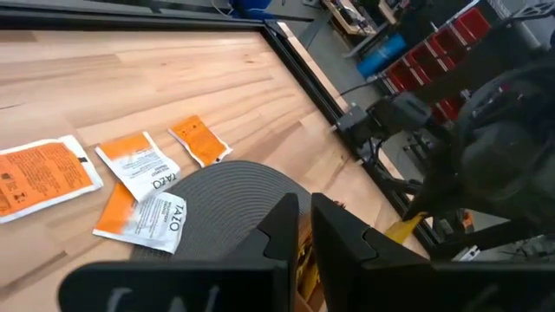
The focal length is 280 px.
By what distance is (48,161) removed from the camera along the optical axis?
259mm

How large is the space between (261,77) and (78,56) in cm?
34.0

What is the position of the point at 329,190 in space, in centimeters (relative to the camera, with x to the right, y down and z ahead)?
(9.7, 6.3, 55.7)

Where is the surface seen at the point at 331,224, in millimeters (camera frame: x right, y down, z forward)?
(14, 18, 78)

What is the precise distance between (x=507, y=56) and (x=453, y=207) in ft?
0.907

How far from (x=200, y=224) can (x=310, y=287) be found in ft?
0.492

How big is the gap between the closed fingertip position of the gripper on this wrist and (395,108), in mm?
179

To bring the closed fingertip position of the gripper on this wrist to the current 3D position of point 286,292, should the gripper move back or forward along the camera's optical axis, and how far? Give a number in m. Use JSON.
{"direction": "back", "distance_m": 0.056}

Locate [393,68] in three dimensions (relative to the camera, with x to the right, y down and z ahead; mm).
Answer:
(1751, -1387, 4315)

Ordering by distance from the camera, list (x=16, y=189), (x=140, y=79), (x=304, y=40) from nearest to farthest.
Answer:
(x=16, y=189) < (x=140, y=79) < (x=304, y=40)

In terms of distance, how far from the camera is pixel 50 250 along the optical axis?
0.761ft

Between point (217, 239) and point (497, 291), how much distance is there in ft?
1.083

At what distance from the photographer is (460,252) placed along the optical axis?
67.0 centimetres

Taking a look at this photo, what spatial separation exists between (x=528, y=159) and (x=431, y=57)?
464.1 cm

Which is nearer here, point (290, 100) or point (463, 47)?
point (290, 100)

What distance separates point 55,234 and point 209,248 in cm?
14.6

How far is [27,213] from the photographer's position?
9.06 inches

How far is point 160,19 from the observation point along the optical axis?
1.490 ft

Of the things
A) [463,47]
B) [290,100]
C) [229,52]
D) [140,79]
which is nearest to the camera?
[140,79]

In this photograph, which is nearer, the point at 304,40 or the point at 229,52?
the point at 229,52

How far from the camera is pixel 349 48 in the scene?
444.0cm

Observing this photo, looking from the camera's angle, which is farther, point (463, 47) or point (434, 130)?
point (463, 47)

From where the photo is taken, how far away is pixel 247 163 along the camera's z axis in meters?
0.437

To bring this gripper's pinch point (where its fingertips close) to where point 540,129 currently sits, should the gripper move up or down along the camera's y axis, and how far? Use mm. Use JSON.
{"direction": "up", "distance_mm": 40}

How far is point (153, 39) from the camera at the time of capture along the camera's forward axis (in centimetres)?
44.2

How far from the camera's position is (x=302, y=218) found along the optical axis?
450mm

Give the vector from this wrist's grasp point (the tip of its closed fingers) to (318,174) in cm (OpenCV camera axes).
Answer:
(6.7, 1.3, 45.3)
